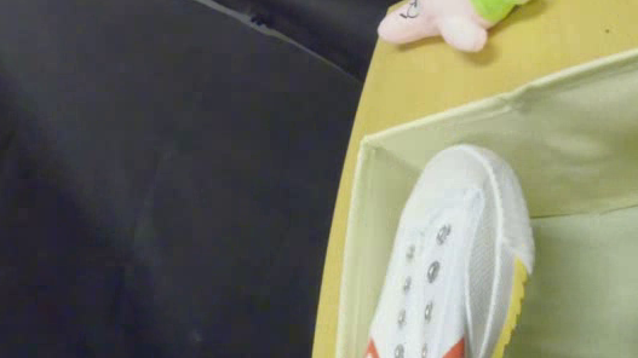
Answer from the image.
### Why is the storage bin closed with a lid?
It isn't; the bin is open

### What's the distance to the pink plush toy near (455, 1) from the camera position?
~15.9 inches

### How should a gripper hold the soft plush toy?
Gently, around its body

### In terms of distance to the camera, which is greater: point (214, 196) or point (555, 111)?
point (214, 196)

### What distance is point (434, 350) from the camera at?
~4.5 inches

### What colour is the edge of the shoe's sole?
Yellow

